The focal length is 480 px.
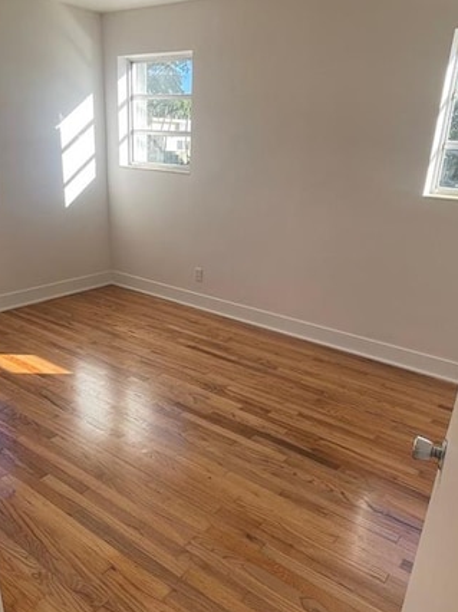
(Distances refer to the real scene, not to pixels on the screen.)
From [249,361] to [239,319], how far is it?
33.9 inches

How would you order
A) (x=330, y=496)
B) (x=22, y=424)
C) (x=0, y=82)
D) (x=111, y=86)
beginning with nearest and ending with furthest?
1. (x=330, y=496)
2. (x=22, y=424)
3. (x=0, y=82)
4. (x=111, y=86)

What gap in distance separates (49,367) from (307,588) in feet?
7.57

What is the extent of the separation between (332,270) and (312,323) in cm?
47

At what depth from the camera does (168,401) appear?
9.66 ft

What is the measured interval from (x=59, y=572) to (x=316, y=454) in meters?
1.36

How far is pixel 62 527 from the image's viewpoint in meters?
1.90

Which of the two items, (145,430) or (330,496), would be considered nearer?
(330,496)

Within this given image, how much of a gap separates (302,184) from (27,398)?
2490 millimetres

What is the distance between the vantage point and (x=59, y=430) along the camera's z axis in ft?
8.45

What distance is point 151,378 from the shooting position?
10.6 feet

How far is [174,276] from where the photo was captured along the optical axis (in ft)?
15.6

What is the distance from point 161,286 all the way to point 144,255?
0.38m

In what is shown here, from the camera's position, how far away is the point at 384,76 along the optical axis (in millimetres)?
3321

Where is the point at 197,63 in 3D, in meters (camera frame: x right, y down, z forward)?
(-0.27, -1.95, 4.14)

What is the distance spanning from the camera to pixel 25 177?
14.2 feet

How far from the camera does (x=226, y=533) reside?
192cm

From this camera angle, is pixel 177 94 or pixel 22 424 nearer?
pixel 22 424

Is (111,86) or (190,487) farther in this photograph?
(111,86)

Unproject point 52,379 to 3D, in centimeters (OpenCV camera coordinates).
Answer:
(-117, 50, 312)

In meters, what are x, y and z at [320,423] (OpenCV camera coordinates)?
(0.54, 0.70, 2.79)

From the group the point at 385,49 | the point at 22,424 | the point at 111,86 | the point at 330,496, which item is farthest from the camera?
the point at 111,86

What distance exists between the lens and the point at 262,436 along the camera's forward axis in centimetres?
264
